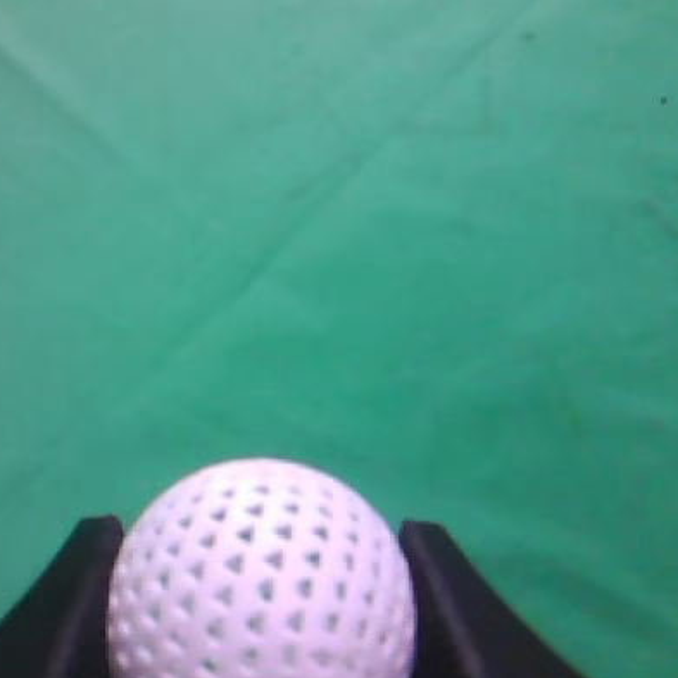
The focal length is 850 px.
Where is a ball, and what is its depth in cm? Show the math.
Pixel: (263, 623)
Edges: (107, 623), (414, 623)
Apparent size = 414 - 107 = 307 px
True size ≈ 3.5 cm
Distance = focal length · true size / apparent size = 850 · 3.5 / 307 = 9.7 cm
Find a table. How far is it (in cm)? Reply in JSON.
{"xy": [475, 242], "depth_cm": 29.1}
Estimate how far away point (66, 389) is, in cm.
27.3
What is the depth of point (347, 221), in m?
0.290
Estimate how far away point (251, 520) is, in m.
0.097
